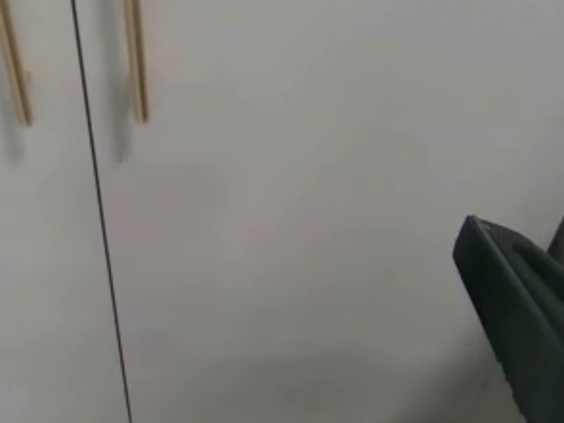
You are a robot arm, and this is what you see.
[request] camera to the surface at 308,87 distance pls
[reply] approx. 0.463 m
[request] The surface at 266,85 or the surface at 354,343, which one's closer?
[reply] the surface at 266,85
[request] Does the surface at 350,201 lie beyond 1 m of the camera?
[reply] no
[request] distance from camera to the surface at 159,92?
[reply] approx. 0.440 m
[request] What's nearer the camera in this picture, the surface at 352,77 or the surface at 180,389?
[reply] the surface at 352,77
